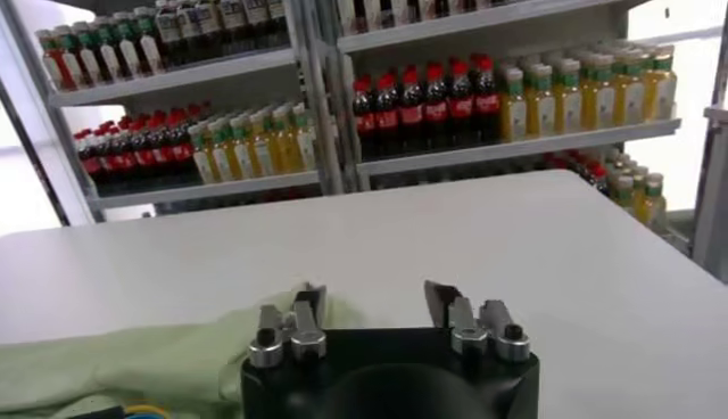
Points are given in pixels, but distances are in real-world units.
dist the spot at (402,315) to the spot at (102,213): 91 inches
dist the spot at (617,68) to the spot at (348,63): 29 inches
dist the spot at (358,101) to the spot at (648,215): 36 inches
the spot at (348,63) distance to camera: 44 inches
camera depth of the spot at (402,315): 14 inches
